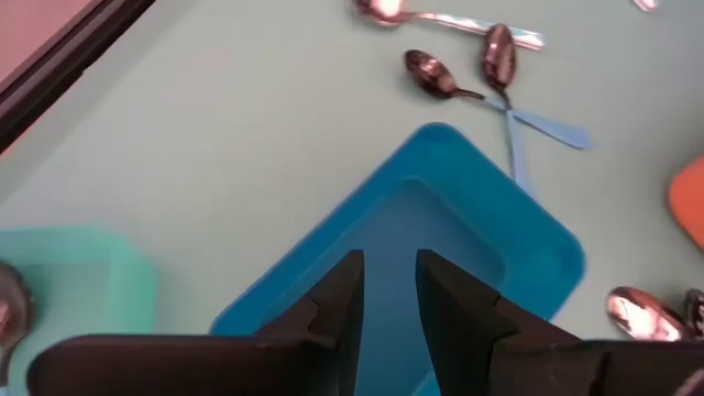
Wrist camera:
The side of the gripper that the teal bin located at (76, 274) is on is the left.
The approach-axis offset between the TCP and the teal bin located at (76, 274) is 4.2 inches.
